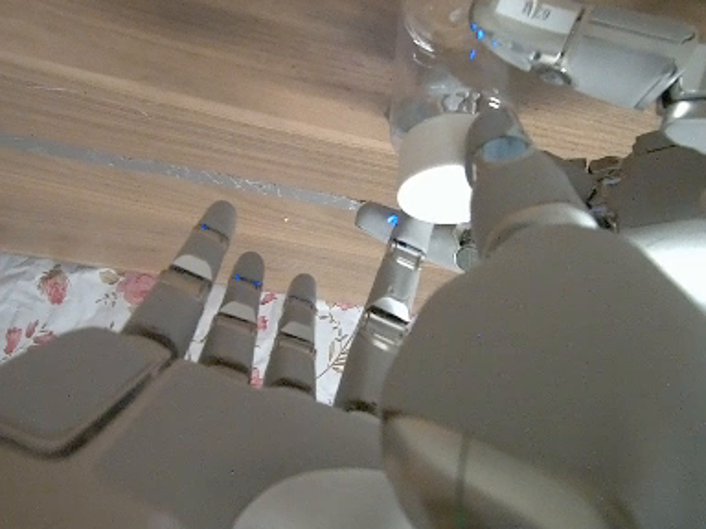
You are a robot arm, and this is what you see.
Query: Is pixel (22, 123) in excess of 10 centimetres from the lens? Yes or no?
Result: Yes.
